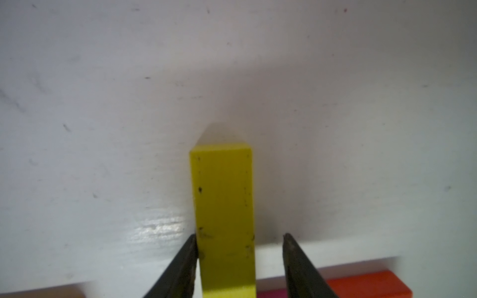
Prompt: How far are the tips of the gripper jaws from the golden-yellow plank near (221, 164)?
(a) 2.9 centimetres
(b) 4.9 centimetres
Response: b

